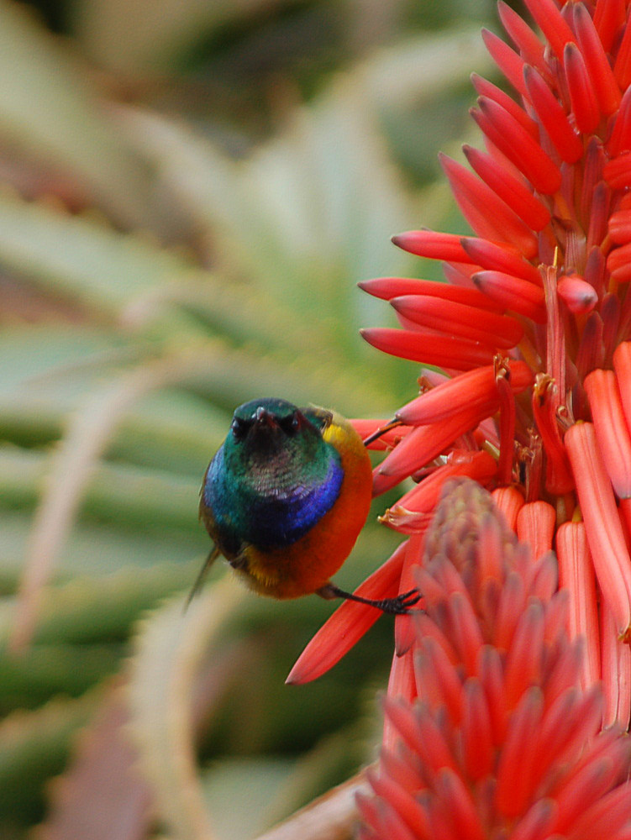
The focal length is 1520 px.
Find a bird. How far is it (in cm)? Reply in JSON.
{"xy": [289, 501], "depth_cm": 39.3}
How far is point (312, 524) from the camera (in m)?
0.389
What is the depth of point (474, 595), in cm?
28.9
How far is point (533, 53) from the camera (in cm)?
38.6
